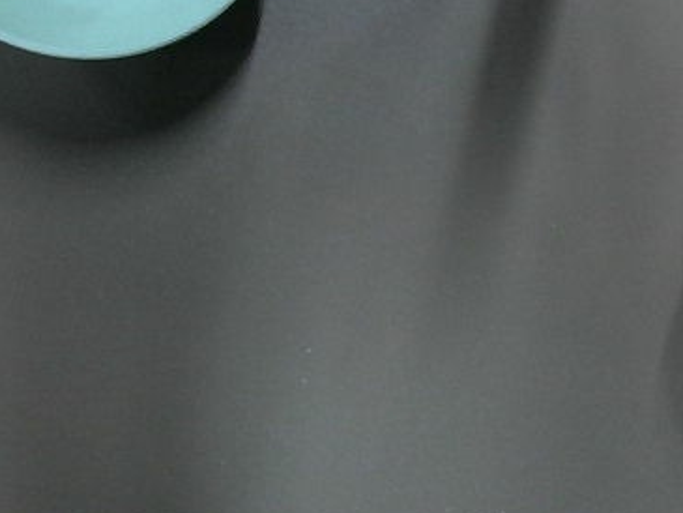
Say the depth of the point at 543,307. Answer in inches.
13.8 inches.
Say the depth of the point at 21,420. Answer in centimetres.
33.8 centimetres.
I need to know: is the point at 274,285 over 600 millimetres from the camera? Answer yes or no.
No.
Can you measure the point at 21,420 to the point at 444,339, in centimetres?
16.7 centimetres.
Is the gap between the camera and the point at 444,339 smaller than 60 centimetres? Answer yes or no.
Yes.
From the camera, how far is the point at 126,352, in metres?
0.340 metres.
